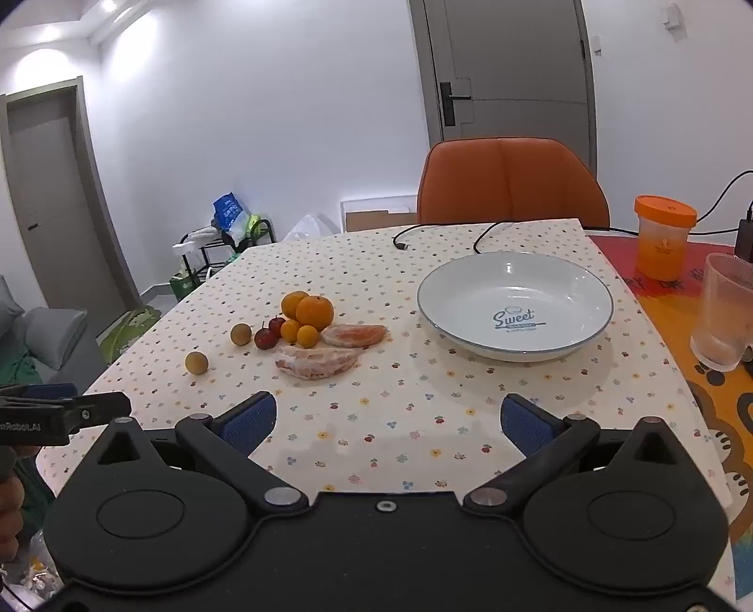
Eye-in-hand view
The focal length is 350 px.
the orange at (315,311) width, estimated ... 1.7 inches
the small yellow fruit at (307,334) camera distance ... 14.7 inches
